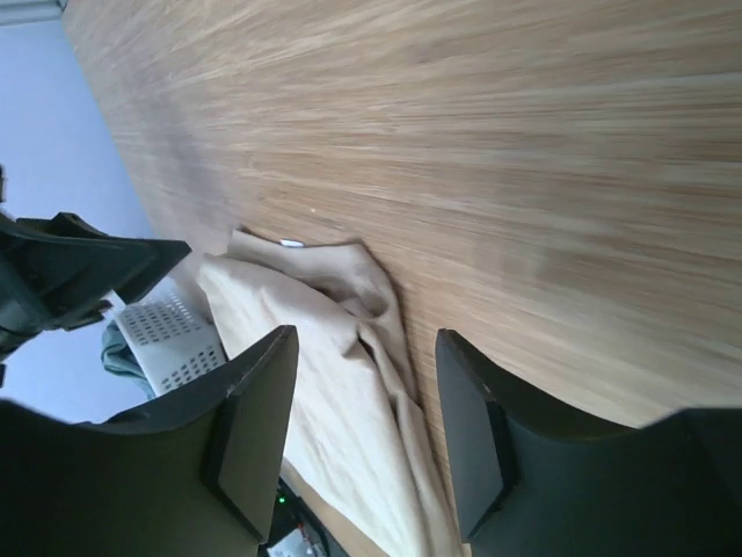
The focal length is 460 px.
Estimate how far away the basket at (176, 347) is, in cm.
60.0
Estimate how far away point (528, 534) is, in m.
0.069
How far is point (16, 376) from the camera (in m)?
0.715
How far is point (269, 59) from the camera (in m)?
0.220
